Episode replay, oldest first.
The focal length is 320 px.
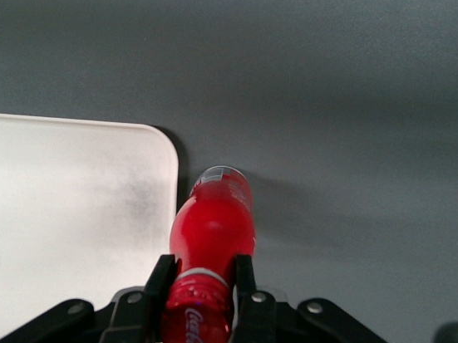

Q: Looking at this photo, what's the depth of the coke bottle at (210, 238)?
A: The depth is 14.9 cm.
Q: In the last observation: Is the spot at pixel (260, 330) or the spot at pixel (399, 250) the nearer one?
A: The spot at pixel (260, 330), by the look of it.
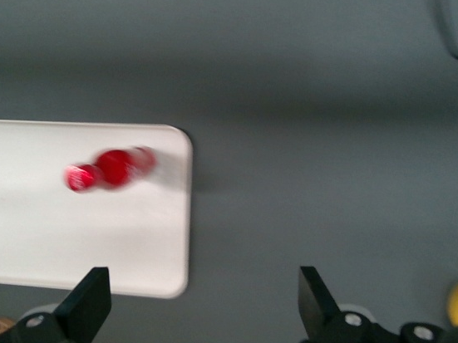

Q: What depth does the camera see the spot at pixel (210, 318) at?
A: Looks like 51.4 cm.
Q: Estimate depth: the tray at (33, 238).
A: The camera is 51.6 cm from the tray at (33, 238).
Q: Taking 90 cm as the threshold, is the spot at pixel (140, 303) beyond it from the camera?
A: no
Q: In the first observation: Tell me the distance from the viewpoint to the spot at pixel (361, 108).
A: It's about 27.3 cm away.
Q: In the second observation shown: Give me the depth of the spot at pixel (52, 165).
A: It's 50.2 cm away.
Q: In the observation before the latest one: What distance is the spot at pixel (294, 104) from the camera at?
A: Close to 27.5 cm.
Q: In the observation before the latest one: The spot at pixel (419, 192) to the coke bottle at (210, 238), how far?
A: About 22.1 cm, straight-line.
